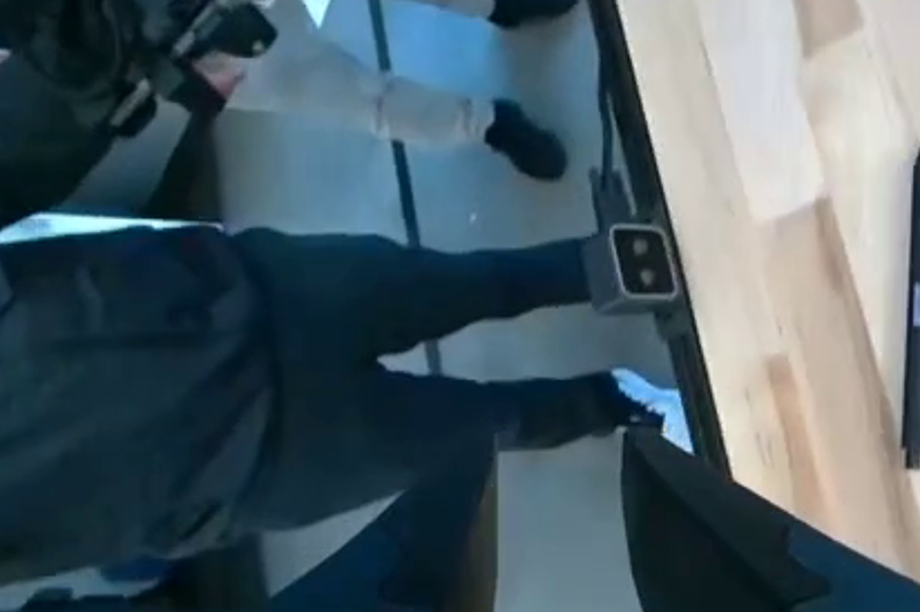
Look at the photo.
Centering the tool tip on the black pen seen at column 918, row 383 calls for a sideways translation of 7 inches right.
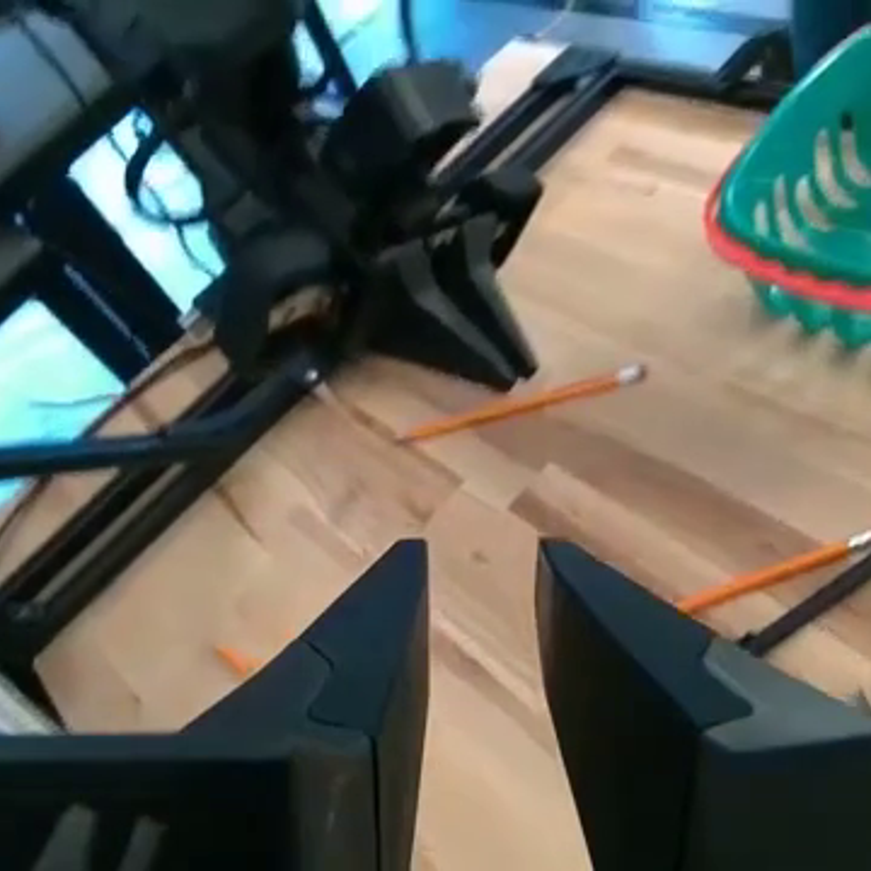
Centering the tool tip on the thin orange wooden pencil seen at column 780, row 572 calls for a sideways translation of 7 inches right.
